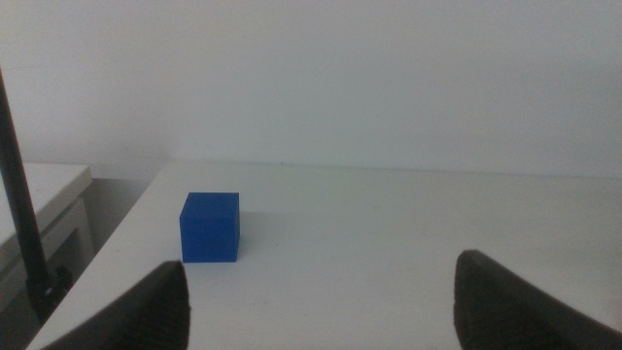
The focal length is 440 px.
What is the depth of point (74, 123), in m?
0.644
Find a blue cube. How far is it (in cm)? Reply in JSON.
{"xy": [210, 227], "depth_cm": 41.8}
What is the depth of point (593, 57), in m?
0.578
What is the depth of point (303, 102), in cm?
61.8
